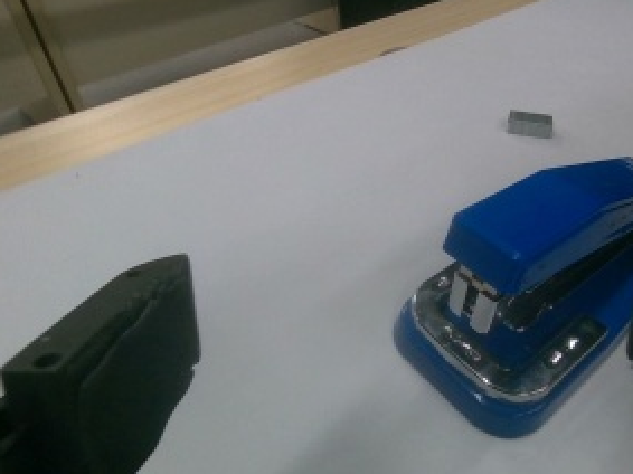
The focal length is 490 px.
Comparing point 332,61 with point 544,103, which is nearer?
point 544,103

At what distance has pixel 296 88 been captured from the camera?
12.23 inches

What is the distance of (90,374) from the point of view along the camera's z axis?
0.064 m

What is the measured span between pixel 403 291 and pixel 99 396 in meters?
0.135

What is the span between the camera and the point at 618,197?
13.9 centimetres

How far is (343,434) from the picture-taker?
14.4 cm

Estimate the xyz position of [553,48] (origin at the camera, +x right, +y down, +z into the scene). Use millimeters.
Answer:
(175, -140, 343)

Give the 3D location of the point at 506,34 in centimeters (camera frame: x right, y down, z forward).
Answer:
(14.8, -15.7, 36.5)

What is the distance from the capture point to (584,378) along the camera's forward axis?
14.9 centimetres

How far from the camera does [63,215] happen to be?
0.228 meters

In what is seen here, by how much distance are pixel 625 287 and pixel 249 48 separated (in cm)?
154.0

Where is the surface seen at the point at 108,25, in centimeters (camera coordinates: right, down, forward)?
(-51.8, -53.2, 128.0)

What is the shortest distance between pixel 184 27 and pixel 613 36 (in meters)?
1.279

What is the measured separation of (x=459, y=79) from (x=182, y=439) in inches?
10.60

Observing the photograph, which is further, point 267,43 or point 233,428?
point 267,43

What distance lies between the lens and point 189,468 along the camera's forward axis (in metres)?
0.141

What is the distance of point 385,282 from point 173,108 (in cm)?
22.9

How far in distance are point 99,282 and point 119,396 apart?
0.141m

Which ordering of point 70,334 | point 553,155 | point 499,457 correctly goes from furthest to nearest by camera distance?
1. point 553,155
2. point 499,457
3. point 70,334

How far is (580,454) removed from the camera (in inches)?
5.26

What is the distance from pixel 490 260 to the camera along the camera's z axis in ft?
0.388

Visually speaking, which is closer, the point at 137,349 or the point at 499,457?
the point at 137,349

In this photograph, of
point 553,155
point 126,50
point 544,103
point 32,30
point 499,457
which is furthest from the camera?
point 126,50
